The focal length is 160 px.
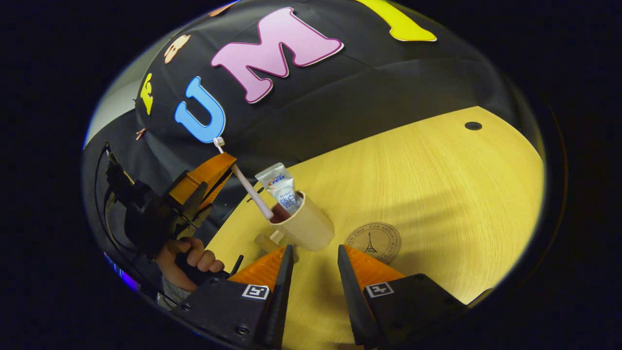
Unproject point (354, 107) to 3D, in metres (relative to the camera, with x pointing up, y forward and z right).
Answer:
(0.247, 0.412, 0.128)

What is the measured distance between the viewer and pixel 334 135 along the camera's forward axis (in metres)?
0.522

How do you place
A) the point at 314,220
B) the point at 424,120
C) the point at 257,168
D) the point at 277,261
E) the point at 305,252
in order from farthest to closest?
1. the point at 257,168
2. the point at 424,120
3. the point at 305,252
4. the point at 314,220
5. the point at 277,261

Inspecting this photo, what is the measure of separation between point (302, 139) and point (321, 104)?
0.575 ft

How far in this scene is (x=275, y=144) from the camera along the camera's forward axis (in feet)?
1.950

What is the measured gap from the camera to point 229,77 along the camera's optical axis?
0.359m

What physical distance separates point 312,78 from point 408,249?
48.9 cm

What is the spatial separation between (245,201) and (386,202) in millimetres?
704

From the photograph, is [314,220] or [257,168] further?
[257,168]

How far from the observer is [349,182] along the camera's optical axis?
364 mm

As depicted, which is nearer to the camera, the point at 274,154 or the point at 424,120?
the point at 424,120

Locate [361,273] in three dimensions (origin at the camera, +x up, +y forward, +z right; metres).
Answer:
(-0.077, 0.089, 0.036)

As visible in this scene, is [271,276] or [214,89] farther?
[214,89]

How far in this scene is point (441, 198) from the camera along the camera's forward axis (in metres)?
0.176

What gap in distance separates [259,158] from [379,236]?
1.981 feet

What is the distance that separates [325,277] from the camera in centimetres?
19.3

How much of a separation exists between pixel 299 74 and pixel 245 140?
1.228ft

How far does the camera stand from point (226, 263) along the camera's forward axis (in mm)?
377

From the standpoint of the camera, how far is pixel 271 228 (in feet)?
1.397

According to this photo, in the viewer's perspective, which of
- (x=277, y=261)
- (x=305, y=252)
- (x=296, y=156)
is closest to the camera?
(x=277, y=261)

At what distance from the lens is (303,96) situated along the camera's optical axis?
411mm

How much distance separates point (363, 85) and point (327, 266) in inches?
19.25

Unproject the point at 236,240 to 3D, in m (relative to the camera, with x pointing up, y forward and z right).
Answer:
(-0.244, 0.466, -0.266)
